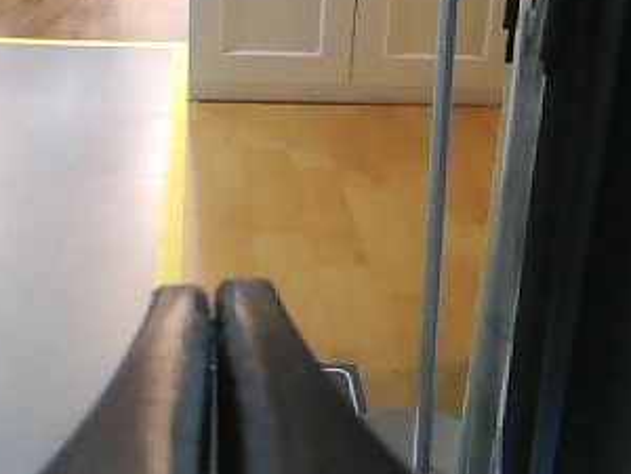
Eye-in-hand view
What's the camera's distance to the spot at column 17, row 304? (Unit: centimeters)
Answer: around 175.9cm
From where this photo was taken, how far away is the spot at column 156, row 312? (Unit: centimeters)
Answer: around 10.9cm
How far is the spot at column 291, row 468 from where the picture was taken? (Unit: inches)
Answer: around 3.3in
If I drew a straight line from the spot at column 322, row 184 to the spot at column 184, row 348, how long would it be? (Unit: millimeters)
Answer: around 2151mm
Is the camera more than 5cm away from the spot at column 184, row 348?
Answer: yep
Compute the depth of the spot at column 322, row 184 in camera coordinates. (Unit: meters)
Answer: around 2.249m
